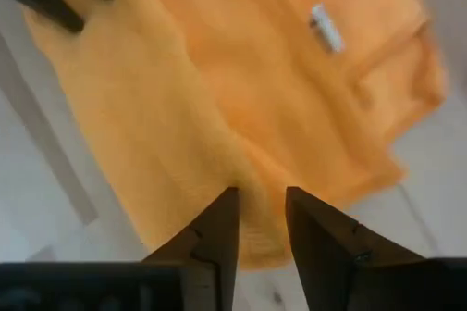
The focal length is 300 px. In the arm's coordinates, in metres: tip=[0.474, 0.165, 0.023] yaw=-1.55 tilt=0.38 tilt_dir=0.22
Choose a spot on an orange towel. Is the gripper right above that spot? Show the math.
Orange towel: at (216, 104)
Spot straight below the gripper: (260, 192)
Offset right in the image ≈ -0.018 m
Offset up in the image ≈ 0.036 m
Image right, in the arm's axes = (cos(yaw), sin(yaw)) = (cos(-1.55), sin(-1.55)) = (0.021, -1.000)
Image up, in the arm's axes = (-sin(yaw), cos(yaw)) = (1.000, 0.021)
Move = offset right · image right + offset up · image up = -0.018 · (0.021, -1.000) + 0.036 · (1.000, 0.021) = (0.036, 0.019) m
Goal = tip + move = (0.474, 0.165) + (0.036, 0.019) = (0.510, 0.184) m
Distance to move = √(0.036² + 0.019²) = 0.041 m
Lined up (within 0.02 m)? 0.041 ≥ 0.02, so no
